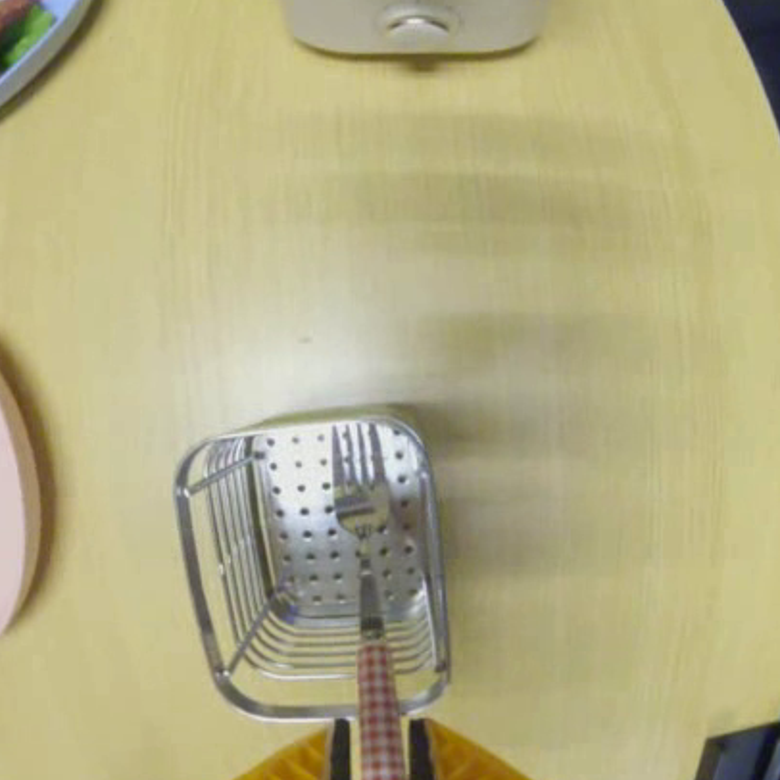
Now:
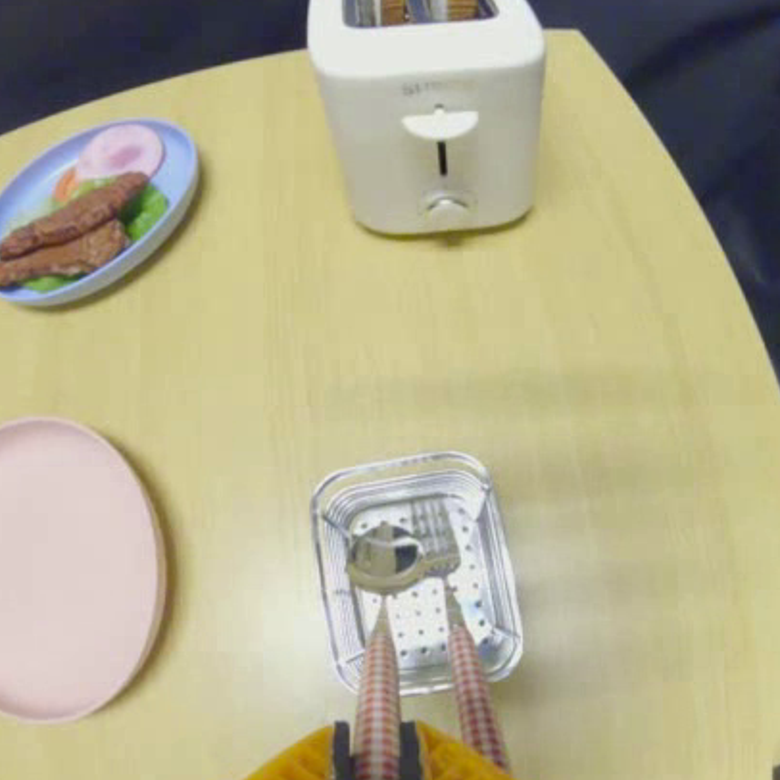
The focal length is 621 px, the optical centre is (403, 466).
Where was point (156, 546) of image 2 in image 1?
[24, 456]
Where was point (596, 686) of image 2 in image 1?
[527, 643]
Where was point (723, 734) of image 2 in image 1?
[662, 702]
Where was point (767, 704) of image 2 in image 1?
[714, 676]
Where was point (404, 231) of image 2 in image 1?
[356, 51]
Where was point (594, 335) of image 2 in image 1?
[594, 205]
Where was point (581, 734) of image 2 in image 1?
[507, 691]
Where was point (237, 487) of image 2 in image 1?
[117, 381]
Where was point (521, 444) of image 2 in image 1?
[478, 343]
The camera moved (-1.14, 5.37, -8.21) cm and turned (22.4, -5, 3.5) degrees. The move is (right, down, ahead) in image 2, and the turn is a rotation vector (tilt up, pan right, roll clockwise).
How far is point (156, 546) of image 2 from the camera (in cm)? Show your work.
In image 1: (24, 456)
Lens distortion: too large to triangulate
Depth by eye ≈ 31.7 cm
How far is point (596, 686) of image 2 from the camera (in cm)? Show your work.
In image 1: (527, 643)
Lens distortion: too large to triangulate
Depth by eye ≈ 29.2 cm
